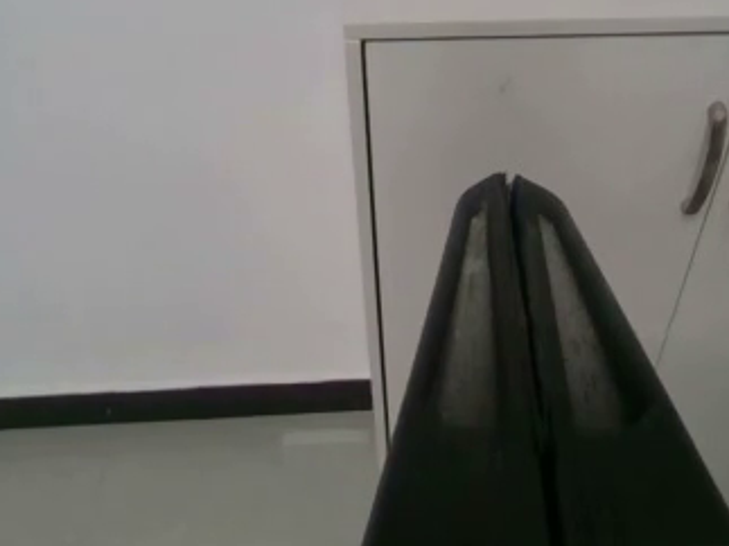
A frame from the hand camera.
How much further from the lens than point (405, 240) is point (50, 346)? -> 53.0 centimeters
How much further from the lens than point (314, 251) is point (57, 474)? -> 19.6 centimeters
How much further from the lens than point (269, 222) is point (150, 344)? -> 15.8 centimeters
